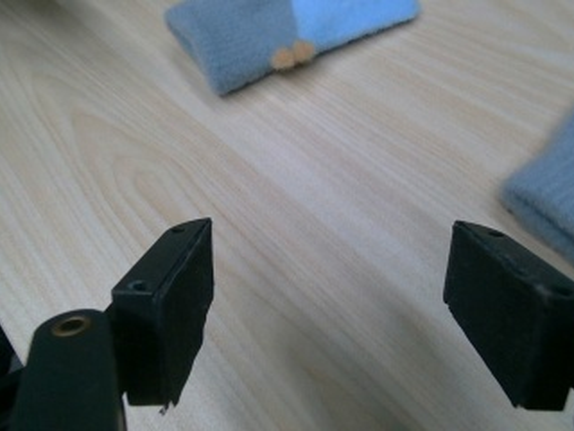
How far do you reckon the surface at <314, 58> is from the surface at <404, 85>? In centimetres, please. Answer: 4.4
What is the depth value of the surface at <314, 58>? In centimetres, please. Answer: 18.1
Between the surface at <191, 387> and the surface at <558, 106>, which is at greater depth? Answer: surface at <558, 106>
